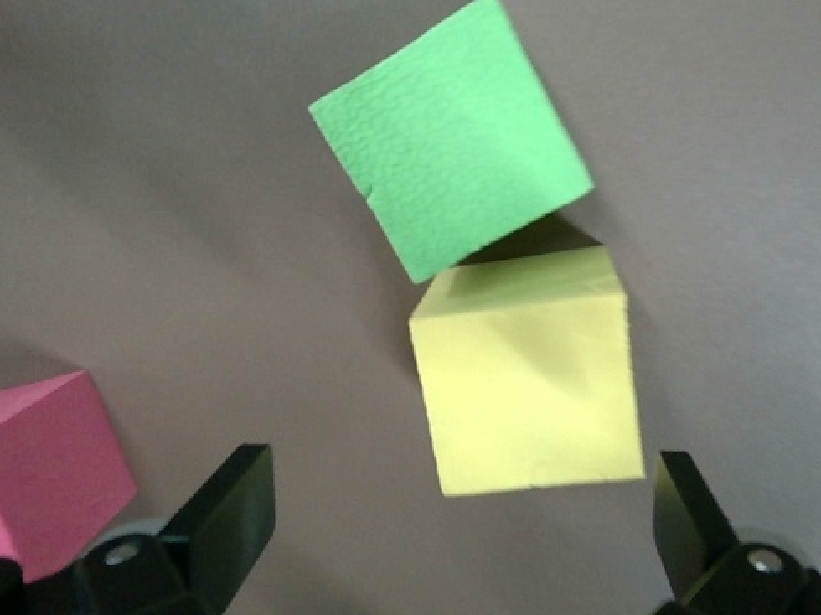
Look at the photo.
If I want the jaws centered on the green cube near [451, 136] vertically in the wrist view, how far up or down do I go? 8.9 cm up
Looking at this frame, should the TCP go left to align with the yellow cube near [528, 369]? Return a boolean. false
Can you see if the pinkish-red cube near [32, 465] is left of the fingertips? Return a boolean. true
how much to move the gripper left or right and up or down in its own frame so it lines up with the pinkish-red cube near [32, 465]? 16.2 cm left and 2.6 cm down
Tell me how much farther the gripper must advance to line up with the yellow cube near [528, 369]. 2.8 cm
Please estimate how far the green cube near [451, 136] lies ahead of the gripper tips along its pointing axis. 2.2 cm
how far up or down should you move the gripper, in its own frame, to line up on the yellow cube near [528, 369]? 2.2 cm up
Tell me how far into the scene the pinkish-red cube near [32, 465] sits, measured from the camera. 23.4 cm
